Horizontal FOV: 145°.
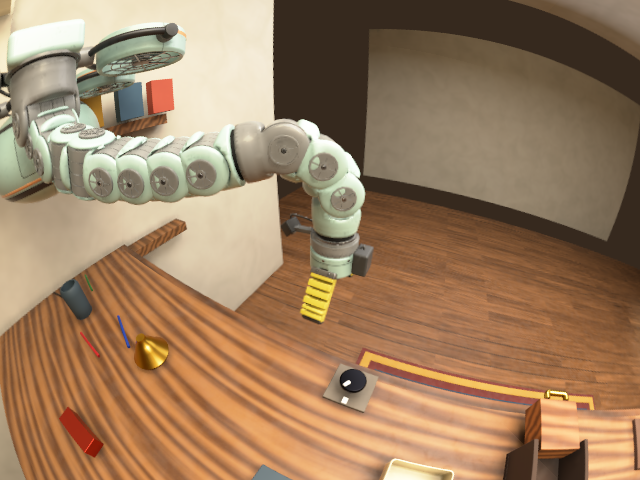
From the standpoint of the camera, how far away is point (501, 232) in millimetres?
3295

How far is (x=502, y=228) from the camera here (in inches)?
134.44

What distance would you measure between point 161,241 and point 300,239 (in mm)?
2003

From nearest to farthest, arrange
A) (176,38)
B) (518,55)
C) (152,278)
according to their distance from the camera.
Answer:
1. (176,38)
2. (152,278)
3. (518,55)

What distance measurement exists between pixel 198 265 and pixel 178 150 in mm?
1492

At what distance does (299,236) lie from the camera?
3.12 meters

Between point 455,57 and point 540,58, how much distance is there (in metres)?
1.82

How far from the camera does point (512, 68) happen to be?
295.2 centimetres

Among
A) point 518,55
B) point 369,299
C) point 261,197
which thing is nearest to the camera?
point 261,197

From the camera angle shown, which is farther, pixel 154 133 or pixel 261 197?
pixel 261 197

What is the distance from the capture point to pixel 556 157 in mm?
3255

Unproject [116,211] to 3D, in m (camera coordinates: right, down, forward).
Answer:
(-0.992, -0.139, 0.944)

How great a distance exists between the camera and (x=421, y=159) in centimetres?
474.3

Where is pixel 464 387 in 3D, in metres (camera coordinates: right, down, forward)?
(0.997, 1.018, 1.332)

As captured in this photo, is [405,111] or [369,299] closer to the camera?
[369,299]

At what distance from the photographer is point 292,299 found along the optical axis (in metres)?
2.17

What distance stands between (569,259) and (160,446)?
191.73 inches

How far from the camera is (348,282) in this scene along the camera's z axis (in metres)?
2.38

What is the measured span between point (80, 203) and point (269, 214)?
1.57 m

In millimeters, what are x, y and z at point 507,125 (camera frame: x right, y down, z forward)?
(3609, -2204, 3557)

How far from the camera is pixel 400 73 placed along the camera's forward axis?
13.319 feet

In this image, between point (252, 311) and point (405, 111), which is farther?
point (405, 111)

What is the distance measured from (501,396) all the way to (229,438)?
1.81m
